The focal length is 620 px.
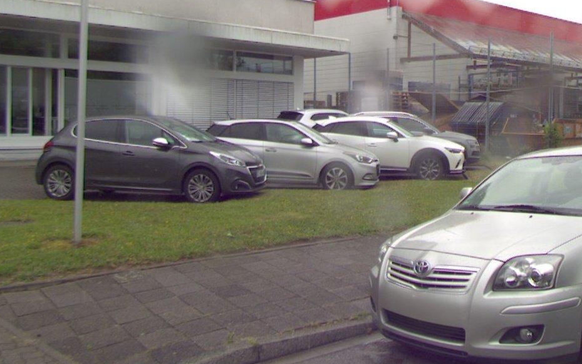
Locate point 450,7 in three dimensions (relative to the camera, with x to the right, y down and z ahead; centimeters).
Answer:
(974, -1020, 3652)

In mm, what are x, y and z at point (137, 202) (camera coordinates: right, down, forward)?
(-2611, 308, 11224)

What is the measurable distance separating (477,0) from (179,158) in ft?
106

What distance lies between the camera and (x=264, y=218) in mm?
9088

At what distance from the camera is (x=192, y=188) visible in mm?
10639

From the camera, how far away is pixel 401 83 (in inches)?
1109

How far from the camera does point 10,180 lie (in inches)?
561

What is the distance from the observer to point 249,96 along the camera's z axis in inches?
900

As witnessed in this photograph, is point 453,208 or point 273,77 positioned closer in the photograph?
point 453,208

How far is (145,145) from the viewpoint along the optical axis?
10.7m

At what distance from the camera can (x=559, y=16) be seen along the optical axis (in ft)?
143

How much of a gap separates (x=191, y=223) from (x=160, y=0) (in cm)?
1383

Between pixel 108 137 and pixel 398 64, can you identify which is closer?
pixel 108 137

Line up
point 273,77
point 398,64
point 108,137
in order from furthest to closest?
point 398,64, point 273,77, point 108,137

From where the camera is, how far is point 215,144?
35.1 ft

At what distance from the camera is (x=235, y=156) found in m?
10.7

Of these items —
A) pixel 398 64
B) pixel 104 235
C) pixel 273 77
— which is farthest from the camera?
pixel 398 64

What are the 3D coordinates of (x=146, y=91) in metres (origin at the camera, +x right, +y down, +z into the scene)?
(-4.71, -2.90, 21.05)

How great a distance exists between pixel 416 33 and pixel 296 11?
13.6 meters

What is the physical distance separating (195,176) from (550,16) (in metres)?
40.0

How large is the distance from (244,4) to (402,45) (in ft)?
47.8

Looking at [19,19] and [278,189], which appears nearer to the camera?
[278,189]

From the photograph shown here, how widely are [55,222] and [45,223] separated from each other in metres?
0.11
